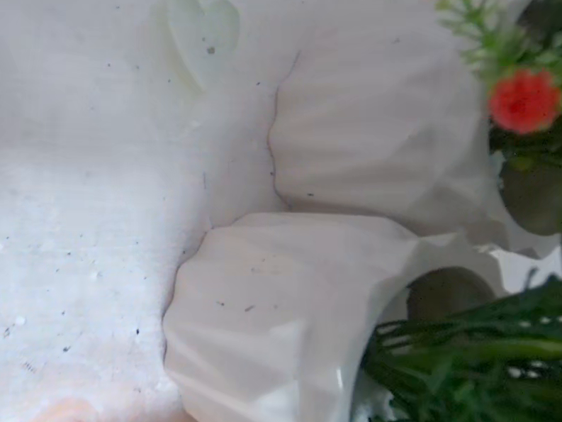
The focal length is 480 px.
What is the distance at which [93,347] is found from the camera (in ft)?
0.54

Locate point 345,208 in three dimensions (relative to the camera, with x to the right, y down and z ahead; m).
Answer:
(0.021, 0.000, 0.199)

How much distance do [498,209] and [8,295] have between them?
0.16 meters

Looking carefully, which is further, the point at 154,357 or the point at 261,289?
the point at 154,357

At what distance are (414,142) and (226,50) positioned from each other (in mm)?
77

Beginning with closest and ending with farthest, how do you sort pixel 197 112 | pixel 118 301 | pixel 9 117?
pixel 9 117, pixel 118 301, pixel 197 112

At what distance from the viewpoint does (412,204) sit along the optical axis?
7.13 inches

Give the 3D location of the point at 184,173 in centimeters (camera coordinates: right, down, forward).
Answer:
(-3.8, -1.4, 18.8)

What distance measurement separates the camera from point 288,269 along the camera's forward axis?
153 mm

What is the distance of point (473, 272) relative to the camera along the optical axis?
16.2 centimetres

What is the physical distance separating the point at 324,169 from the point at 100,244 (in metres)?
0.09

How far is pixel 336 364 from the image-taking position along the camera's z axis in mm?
125

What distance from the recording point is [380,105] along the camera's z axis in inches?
7.26

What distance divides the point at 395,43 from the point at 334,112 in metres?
0.03

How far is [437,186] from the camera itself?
0.17m

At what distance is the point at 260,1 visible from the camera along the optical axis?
0.21 meters

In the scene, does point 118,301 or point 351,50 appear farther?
point 351,50

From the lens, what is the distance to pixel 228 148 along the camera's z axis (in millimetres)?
202

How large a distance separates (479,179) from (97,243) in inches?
4.82

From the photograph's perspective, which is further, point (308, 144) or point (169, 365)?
point (308, 144)

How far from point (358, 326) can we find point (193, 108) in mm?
104

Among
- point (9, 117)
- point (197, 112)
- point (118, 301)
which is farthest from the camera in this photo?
point (197, 112)

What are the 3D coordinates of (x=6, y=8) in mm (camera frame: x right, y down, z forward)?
(-88, -63, 143)
